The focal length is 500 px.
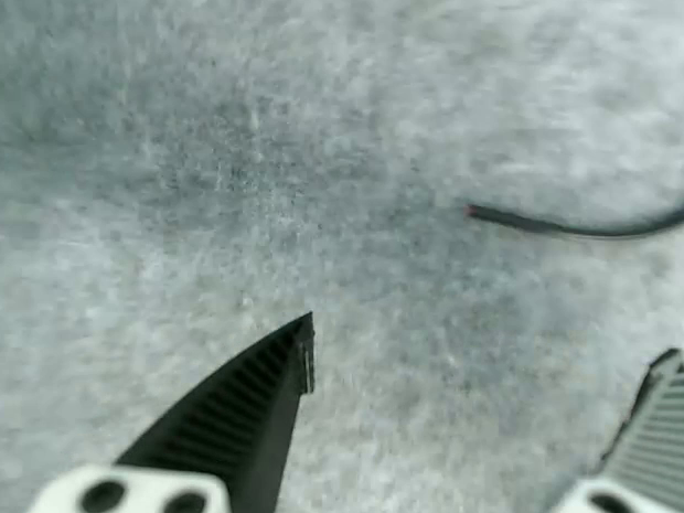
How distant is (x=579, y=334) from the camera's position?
15.5 cm

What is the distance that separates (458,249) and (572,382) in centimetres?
5.9

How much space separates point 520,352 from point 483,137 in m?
0.068

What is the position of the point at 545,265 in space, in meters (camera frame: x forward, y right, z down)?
(0.148, 0.060, 0.003)

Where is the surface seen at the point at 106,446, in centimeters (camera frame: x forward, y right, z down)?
(17.4, -8.2, 6.6)

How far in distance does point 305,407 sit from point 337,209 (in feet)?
0.225

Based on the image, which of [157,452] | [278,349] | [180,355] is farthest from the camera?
[180,355]

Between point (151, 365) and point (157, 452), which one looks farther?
point (151, 365)

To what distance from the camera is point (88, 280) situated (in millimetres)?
154

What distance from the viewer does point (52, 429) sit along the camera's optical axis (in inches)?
6.79

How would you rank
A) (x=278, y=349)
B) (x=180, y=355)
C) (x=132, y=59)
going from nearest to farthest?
(x=278, y=349), (x=132, y=59), (x=180, y=355)

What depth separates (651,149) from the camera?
136 mm

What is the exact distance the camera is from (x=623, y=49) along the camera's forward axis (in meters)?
0.128

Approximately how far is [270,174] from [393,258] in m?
0.043

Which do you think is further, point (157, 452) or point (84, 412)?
point (84, 412)

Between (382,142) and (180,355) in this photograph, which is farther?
(180,355)

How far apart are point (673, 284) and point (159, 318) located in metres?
0.156

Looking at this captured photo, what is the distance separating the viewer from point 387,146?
13.8cm

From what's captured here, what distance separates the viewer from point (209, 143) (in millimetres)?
139

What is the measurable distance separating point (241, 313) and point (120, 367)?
4.6 centimetres

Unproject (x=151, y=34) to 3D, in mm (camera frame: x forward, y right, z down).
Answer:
(130, -49, -57)

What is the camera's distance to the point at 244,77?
133mm

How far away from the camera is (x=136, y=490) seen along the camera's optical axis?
71mm
